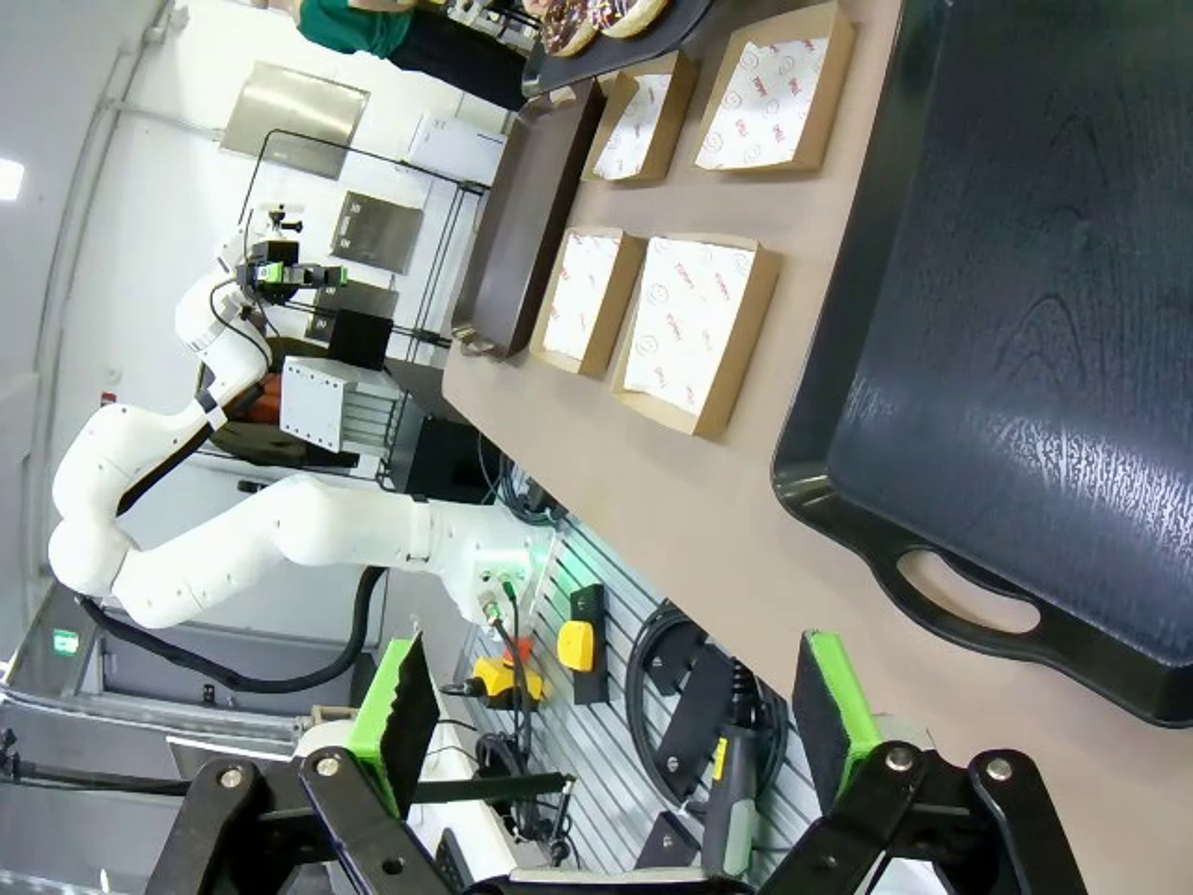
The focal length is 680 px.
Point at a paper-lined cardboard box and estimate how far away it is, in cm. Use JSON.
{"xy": [599, 261], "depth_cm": 64.4}
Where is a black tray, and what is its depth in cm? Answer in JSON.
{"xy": [988, 222], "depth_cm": 30.7}
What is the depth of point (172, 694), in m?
3.788
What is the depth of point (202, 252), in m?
3.298
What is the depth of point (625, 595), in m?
0.810
